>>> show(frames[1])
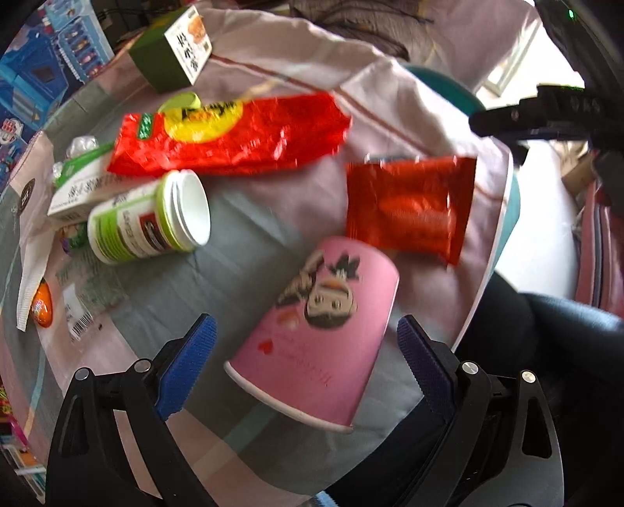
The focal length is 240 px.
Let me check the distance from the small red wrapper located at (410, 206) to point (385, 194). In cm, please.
1.8 cm

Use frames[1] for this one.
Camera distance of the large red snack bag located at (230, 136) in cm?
17.6 cm

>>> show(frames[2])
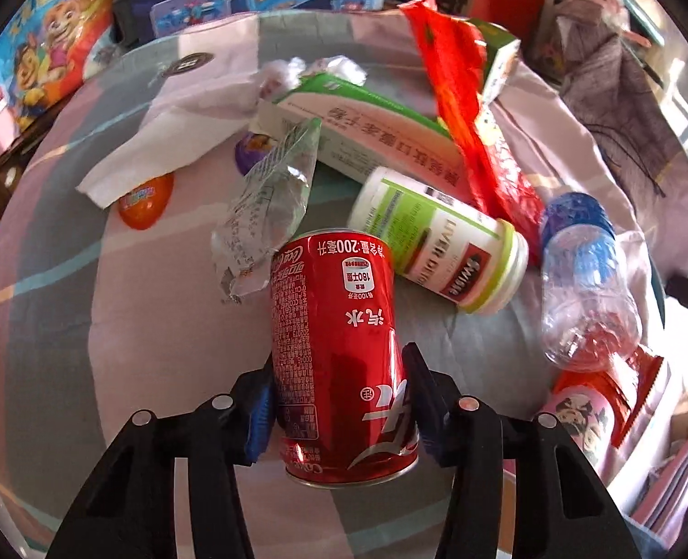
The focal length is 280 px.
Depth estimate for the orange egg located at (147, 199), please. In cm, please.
15.6 cm

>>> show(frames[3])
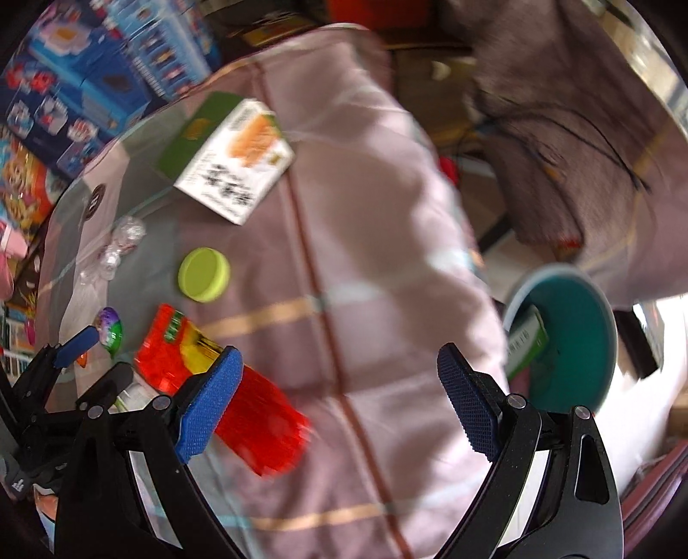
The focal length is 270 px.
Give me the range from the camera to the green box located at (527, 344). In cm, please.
34.4 cm

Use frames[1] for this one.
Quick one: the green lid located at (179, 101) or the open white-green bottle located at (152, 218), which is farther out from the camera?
the green lid

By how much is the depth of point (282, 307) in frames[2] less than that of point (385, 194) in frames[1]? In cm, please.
3.3 cm

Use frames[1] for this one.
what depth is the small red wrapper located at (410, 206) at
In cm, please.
13.6 cm

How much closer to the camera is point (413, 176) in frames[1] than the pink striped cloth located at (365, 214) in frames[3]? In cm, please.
9.2 cm

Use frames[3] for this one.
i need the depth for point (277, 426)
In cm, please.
17.5 cm

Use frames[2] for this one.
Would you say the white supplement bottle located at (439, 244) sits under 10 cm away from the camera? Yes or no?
no

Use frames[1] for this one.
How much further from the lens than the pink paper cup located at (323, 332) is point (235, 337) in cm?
5.4 cm

